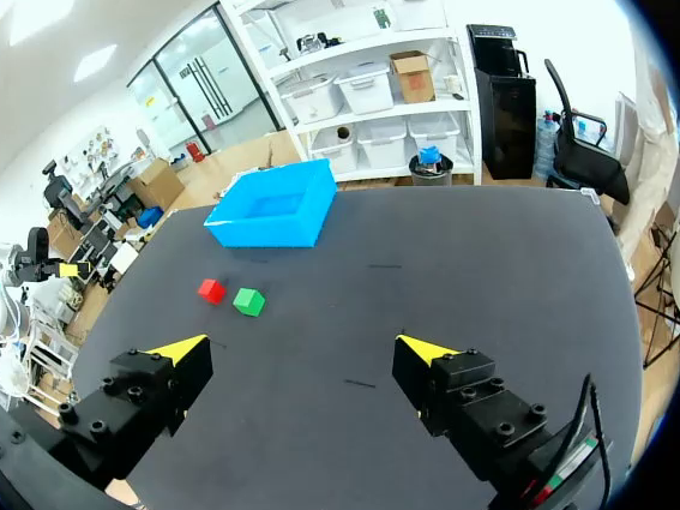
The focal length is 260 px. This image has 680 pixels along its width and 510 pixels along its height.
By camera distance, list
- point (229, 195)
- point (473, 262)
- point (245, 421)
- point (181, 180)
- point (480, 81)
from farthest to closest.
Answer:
1. point (181, 180)
2. point (480, 81)
3. point (229, 195)
4. point (473, 262)
5. point (245, 421)

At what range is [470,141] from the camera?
131.4 centimetres

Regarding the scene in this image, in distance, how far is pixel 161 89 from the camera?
268.7 centimetres

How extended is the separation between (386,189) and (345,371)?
32.8cm

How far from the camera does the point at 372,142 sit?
1.406m

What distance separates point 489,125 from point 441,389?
5.494 ft

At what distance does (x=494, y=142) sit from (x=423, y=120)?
0.477 meters

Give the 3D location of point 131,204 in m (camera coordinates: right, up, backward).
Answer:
(-3.047, 0.747, -2.754)

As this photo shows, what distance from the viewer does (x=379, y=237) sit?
0.385 metres

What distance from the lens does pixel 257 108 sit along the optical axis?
10.201 ft

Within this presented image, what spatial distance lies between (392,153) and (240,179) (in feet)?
3.753

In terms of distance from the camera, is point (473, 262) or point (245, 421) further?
point (473, 262)

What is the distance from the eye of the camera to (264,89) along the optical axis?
2868mm

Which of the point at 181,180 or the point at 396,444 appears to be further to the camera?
the point at 181,180

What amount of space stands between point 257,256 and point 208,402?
26.7cm

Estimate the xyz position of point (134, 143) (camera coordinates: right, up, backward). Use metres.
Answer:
(-3.522, 1.977, -3.027)

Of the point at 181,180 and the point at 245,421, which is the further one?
the point at 181,180

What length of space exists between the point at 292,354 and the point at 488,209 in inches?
14.12

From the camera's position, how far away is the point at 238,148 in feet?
10.439

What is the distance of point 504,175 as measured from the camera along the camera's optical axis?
54.13 inches

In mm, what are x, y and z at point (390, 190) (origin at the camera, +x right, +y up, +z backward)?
(94, 118, -452)

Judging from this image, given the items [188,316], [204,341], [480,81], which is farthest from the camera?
[480,81]

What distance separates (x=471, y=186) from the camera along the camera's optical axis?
0.394 meters
